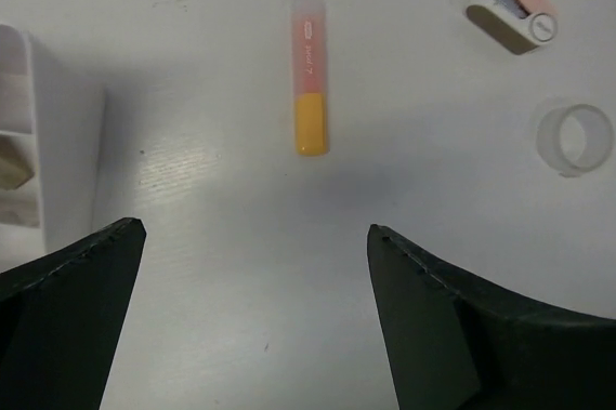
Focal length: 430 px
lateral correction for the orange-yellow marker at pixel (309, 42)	right
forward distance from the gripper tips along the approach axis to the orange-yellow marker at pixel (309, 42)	20.7 centimetres
